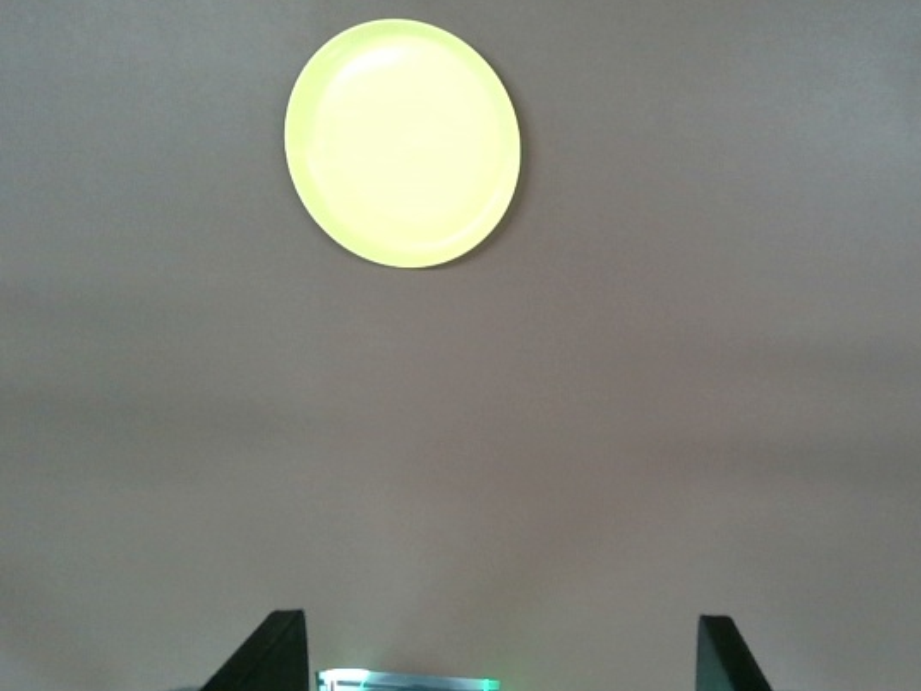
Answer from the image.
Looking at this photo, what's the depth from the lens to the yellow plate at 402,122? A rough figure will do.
About 53 centimeters from the camera.
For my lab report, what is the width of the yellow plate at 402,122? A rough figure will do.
Around 19 centimeters, I'd say.
